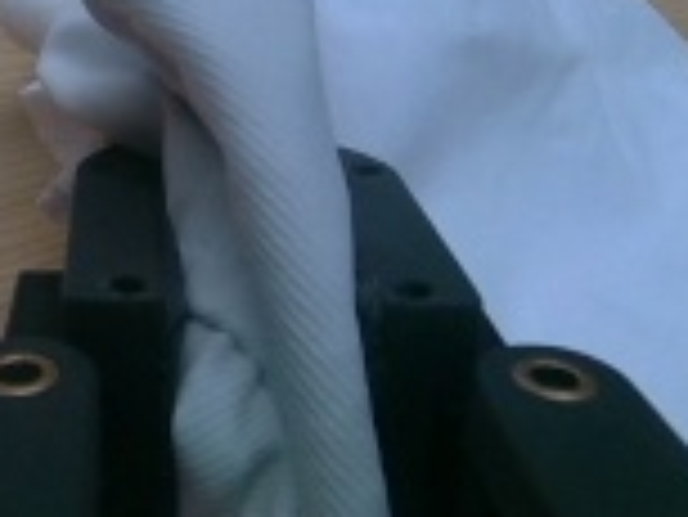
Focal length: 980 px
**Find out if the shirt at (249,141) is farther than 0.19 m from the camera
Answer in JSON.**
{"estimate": false}

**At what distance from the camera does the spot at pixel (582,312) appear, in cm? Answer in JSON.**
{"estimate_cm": 18.8}

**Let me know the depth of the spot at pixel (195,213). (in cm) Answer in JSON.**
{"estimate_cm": 9.0}

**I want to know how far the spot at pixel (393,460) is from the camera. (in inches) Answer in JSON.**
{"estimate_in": 3.3}

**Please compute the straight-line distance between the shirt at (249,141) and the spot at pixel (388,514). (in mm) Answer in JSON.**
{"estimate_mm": 33}

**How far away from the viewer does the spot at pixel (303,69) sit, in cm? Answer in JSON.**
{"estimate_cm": 8.9}

